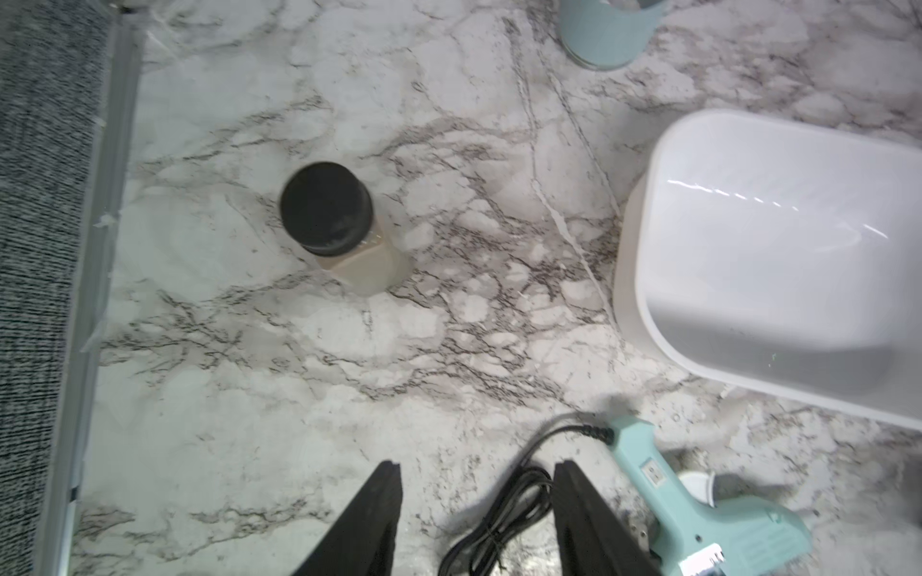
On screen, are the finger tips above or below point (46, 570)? above
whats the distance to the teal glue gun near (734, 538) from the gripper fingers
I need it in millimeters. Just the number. 224
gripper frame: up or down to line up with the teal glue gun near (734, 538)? down
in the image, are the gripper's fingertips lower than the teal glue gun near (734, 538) no
